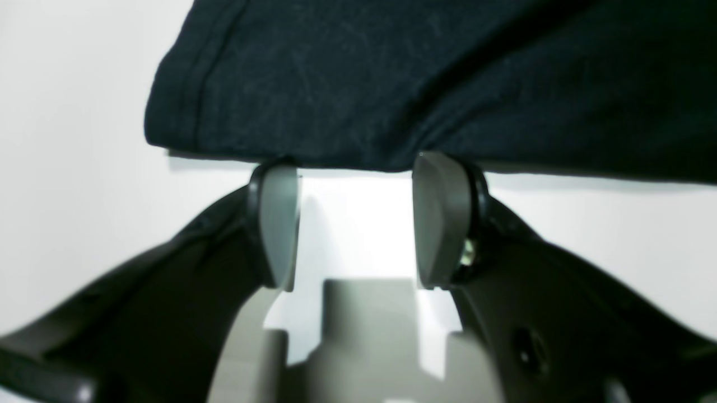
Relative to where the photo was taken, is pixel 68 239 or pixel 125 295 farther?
pixel 68 239

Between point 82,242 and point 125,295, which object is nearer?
point 125,295

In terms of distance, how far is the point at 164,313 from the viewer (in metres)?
0.060

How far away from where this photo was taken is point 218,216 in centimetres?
7.8

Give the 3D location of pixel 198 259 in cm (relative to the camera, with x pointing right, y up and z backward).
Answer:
(-3.7, -1.2, -6.8)

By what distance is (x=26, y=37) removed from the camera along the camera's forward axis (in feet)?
0.530

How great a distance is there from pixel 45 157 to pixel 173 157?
0.069 meters

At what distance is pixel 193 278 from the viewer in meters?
0.067

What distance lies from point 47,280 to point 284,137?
0.420ft

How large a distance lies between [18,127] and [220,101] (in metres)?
0.116

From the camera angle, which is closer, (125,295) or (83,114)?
(125,295)

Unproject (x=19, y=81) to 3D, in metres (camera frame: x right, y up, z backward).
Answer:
(-0.183, 0.066, -0.157)

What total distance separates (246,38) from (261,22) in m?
0.010

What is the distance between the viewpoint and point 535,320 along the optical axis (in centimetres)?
6.6

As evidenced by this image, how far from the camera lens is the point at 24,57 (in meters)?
0.159

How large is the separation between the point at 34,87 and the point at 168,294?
0.597 ft

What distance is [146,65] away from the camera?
15.1 cm

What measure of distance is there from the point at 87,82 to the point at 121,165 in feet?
0.172

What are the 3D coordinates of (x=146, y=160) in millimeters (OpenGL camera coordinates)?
(-103, 21, -142)

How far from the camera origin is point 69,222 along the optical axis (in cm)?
14.1

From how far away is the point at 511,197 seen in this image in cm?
12.3
